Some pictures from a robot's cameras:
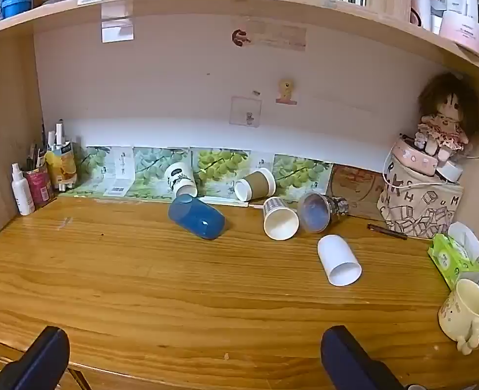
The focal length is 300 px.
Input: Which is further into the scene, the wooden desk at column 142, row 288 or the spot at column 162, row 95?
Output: The spot at column 162, row 95.
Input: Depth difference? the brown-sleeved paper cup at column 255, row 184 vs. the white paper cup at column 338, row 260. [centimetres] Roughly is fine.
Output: Around 22 centimeters.
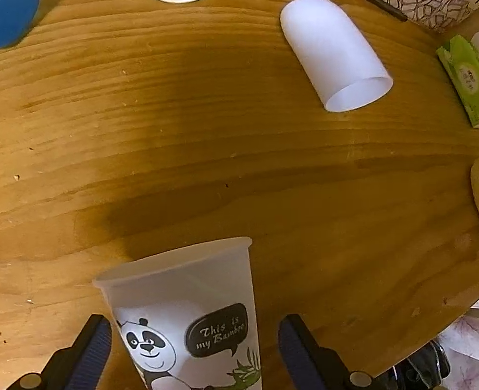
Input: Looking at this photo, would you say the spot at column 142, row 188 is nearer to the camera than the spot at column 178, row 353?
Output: No.
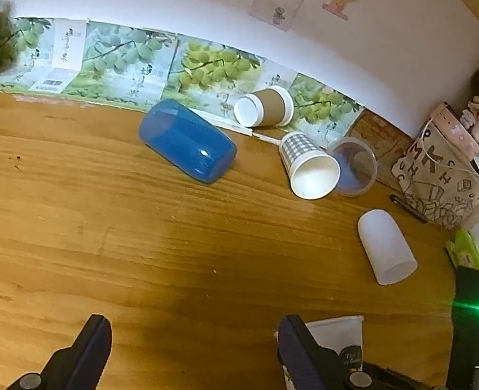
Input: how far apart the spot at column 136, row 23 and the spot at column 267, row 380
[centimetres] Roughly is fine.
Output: Around 51 centimeters.
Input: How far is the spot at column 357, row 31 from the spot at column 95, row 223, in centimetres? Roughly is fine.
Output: Around 51 centimeters.
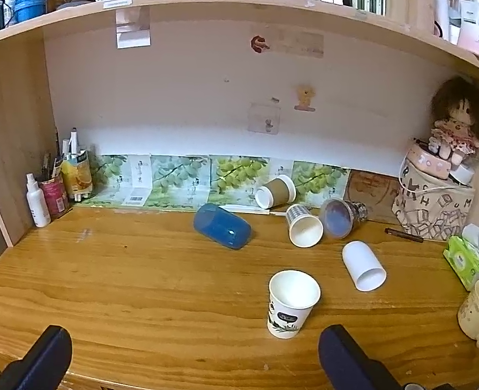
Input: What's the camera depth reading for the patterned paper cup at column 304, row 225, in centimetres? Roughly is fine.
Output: Around 61 centimeters.
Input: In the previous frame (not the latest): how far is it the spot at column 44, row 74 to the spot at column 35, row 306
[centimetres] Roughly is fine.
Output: Around 42 centimeters.
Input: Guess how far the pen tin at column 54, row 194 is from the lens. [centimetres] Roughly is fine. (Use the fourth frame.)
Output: Around 63 centimeters.
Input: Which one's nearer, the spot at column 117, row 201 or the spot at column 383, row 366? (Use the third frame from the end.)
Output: The spot at column 117, row 201.
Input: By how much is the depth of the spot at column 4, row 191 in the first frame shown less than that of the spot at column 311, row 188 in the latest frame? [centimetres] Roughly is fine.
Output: 24 centimeters.
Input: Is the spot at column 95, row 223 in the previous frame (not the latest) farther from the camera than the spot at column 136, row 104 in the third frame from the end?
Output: Yes.
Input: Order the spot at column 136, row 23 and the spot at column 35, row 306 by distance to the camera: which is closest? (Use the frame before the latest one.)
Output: The spot at column 35, row 306.
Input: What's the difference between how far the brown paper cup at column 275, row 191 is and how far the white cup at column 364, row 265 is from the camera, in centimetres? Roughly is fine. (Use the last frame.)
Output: Around 22 centimeters.
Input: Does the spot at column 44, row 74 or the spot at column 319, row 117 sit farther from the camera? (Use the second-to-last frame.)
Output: The spot at column 319, row 117.
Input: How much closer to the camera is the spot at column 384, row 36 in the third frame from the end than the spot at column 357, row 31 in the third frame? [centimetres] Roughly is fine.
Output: 13 centimeters.
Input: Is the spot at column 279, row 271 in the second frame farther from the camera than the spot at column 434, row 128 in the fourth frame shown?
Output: No.
